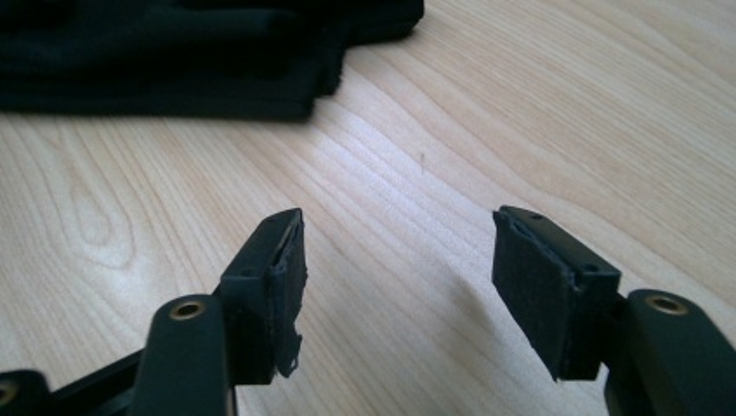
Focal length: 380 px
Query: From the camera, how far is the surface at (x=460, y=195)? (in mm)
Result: Its depth is about 137 mm.
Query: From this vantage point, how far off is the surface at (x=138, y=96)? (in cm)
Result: Roughly 15.3 cm.
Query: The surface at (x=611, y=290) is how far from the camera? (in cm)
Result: Somewhere near 6.6 cm.
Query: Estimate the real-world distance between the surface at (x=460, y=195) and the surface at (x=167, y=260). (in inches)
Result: Roughly 4.1 in in a straight line.
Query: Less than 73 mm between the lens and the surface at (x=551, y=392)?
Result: No
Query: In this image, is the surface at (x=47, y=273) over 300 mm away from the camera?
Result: No
